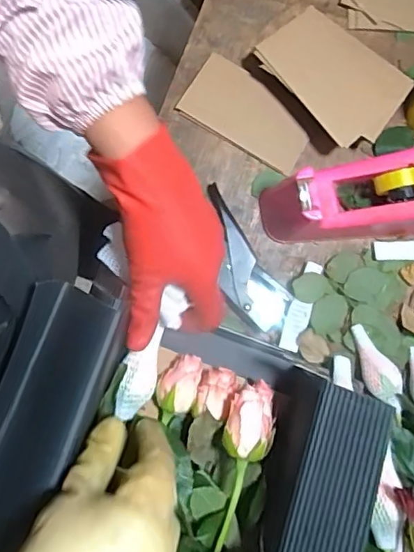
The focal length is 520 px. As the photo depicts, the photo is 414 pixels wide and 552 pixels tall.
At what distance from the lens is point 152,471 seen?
0.34 m

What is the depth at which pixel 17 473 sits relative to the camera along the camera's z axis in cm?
37.6

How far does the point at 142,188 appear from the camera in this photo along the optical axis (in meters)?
0.36

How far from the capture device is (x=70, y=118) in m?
0.35

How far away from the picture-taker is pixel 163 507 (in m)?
0.33

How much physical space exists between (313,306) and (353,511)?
0.21 m

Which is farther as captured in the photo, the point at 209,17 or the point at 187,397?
the point at 209,17

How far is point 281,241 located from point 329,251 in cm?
5.2

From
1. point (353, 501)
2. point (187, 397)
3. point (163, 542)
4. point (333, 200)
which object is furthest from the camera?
point (333, 200)

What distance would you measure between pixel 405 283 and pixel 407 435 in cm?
14.0

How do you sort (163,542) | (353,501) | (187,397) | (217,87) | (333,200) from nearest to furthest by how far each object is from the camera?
1. (163,542)
2. (353,501)
3. (187,397)
4. (333,200)
5. (217,87)

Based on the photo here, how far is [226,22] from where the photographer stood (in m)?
0.57

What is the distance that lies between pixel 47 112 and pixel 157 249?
0.13m

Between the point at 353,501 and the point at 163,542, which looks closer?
the point at 163,542

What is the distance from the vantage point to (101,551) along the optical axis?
0.973 feet

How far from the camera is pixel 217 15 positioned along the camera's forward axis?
57.0cm

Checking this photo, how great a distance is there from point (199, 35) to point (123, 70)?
27.4 cm

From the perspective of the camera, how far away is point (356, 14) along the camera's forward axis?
56.2 cm

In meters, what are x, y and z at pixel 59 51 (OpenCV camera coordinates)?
(-0.099, -0.149, 0.321)

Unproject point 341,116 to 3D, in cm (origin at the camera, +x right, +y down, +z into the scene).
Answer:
(14.2, -17.1, 53.5)

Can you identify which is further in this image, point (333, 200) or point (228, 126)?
point (228, 126)

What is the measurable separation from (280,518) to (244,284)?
0.20 meters

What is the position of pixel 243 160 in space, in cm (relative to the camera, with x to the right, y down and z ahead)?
(4.0, -12.9, 56.0)
